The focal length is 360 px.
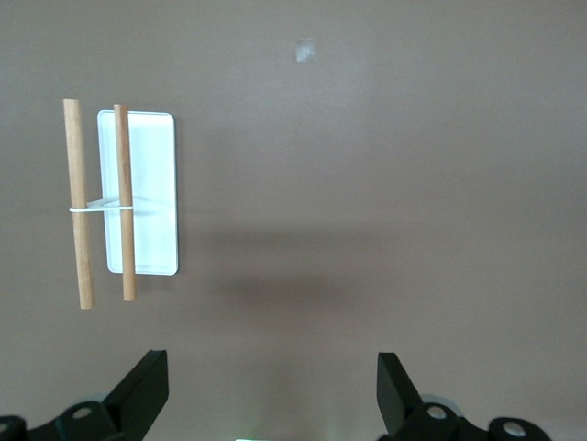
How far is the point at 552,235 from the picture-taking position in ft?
1.787

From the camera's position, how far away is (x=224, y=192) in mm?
526

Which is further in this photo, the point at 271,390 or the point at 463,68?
the point at 271,390

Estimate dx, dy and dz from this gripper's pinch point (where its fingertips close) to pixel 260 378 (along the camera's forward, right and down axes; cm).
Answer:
(42.8, -4.9, 19.4)

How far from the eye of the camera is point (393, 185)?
526 mm

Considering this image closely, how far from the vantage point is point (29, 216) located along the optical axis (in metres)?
0.530

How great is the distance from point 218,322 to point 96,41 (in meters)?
0.442

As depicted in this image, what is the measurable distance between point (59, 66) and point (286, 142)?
12.99 inches

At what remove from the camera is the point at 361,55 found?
0.487 metres

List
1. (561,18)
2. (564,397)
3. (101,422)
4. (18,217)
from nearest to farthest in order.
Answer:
(101,422)
(561,18)
(18,217)
(564,397)

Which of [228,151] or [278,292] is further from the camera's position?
[278,292]

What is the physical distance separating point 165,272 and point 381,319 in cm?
34.8

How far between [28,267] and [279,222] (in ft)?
1.299

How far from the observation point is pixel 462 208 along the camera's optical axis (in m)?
0.534

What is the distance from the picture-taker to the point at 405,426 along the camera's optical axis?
0.099m

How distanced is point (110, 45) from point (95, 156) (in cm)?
15.4

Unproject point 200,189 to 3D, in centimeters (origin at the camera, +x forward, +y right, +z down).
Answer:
(52.4, -14.2, -5.1)

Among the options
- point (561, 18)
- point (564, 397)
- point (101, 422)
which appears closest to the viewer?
point (101, 422)

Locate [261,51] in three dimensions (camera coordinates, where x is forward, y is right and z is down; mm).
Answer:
(485, -47, -236)

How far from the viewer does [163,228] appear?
1.751 ft

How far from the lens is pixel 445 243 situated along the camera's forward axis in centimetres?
54.6

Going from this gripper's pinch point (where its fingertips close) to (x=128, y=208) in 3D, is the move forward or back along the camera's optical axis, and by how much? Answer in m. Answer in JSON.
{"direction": "forward", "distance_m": 0.258}

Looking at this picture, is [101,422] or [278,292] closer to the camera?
[101,422]

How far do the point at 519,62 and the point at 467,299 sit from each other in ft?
1.167

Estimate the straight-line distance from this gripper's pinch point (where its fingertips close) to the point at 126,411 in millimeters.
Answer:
67

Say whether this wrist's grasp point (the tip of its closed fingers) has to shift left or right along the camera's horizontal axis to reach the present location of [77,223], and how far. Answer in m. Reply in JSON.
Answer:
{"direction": "left", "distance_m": 0.235}

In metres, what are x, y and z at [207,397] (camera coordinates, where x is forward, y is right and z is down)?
(0.599, -0.150, 0.292)
